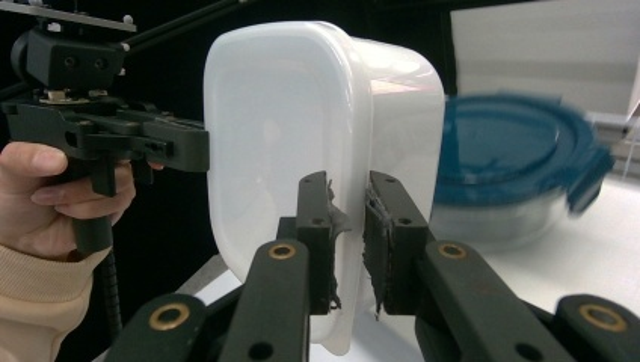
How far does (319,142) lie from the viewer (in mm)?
121

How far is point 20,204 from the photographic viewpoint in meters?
0.209

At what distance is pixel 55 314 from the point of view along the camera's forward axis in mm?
250

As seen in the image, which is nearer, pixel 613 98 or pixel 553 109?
pixel 553 109

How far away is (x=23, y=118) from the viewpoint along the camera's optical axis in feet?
0.600

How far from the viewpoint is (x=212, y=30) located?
1.080 meters

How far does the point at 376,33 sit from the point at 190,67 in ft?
2.701

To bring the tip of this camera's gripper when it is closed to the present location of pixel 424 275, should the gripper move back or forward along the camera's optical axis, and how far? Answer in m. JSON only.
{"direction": "back", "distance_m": 0.042}

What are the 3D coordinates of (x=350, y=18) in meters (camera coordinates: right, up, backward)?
(0.138, 0.699, -1.398)

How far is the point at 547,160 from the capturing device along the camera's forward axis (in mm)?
213

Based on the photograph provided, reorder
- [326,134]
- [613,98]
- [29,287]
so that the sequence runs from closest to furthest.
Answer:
[326,134] → [29,287] → [613,98]

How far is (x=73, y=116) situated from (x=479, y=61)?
6.254 feet

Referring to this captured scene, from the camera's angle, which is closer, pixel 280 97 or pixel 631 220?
pixel 280 97

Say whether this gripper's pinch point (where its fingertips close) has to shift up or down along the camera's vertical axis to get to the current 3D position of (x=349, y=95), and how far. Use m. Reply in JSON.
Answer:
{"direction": "up", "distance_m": 0.034}

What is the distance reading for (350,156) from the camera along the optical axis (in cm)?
10.3

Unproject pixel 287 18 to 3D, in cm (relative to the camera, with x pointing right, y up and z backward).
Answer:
(-11.7, 61.5, -123.1)

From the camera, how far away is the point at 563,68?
145.1cm

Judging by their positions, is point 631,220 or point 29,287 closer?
point 29,287

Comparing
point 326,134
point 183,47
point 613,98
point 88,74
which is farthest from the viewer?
point 613,98

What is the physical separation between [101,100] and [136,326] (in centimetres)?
20.3

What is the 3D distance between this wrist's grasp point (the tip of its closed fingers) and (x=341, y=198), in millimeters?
6

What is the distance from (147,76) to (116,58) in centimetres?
91.8

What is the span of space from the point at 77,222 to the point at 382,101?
0.225 m

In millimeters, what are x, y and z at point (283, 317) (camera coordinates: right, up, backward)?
(-6, -21, -51)

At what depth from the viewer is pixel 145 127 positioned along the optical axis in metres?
0.184

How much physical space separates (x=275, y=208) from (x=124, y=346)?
119mm

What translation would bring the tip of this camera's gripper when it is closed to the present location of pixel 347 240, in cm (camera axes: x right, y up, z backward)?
(0.0, -1.1, 0.6)
